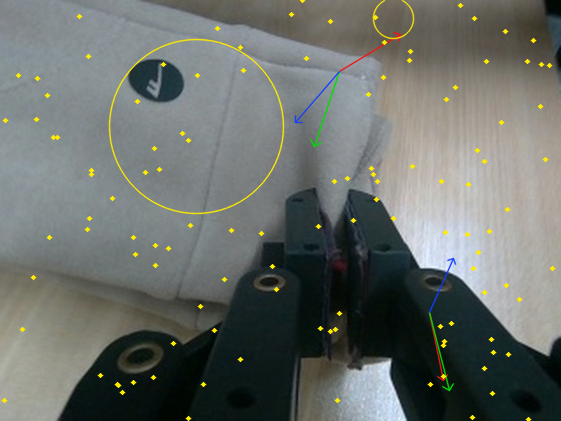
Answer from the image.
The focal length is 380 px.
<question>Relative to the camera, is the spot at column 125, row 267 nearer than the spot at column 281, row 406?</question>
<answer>no</answer>
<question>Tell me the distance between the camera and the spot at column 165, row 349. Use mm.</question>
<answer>59 millimetres</answer>
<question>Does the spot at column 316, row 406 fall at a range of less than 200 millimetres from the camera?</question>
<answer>yes</answer>
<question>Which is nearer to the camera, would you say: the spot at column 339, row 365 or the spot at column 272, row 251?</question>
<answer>the spot at column 272, row 251</answer>
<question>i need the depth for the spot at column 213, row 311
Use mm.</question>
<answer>104 millimetres</answer>
